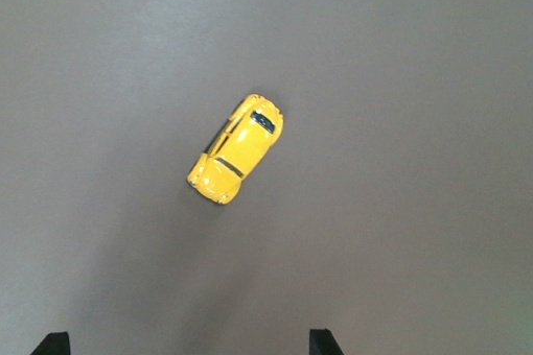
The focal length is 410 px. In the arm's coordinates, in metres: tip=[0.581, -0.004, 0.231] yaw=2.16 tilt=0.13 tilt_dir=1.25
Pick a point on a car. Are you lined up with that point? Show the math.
Car: at (236, 148)
Going straight down, the gripper lands at: (186, 198)
Gap right in the image ≈ 0.046 m
Gap up in the image ≈ 0.051 m
Image right, in the arm's axes = (cos(yaw), sin(yaw)) = (cos(2.16), sin(2.16)) = (-0.556, 0.831)
Image up, in the arm's axes = (-sin(yaw), cos(yaw)) = (-0.831, -0.556)
Move = gap right × image right + gap up × image up = 0.046 × (-0.556, 0.831) + 0.051 × (-0.831, -0.556) = (-0.068, 0.010) m
Goal = tip + move = (0.581, -0.004) + (-0.068, 0.010) = (0.513, 0.006) m
Length of the move = √((-0.068)² + 0.010²) = 0.069 m
Lined up (within 0.02 m)? 0.069 ≥ 0.02, so no
